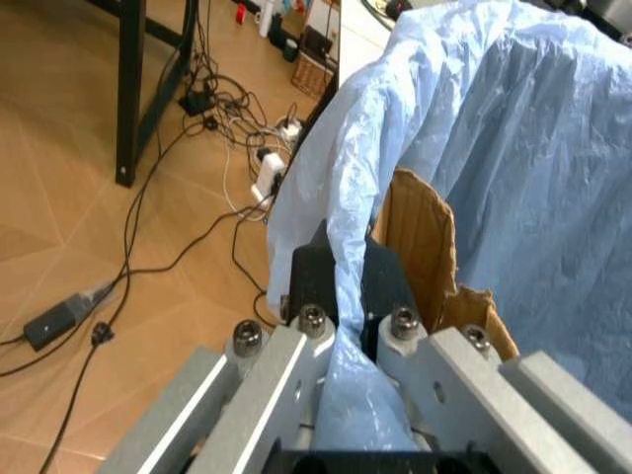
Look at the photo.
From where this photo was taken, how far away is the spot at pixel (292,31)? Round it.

2.3 m

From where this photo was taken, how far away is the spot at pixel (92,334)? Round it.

0.9 m

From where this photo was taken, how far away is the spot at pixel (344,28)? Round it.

0.6 m

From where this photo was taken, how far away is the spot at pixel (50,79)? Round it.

1.3 m

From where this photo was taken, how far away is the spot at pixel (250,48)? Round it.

2.2 m

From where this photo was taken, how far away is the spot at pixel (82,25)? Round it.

1.5 m

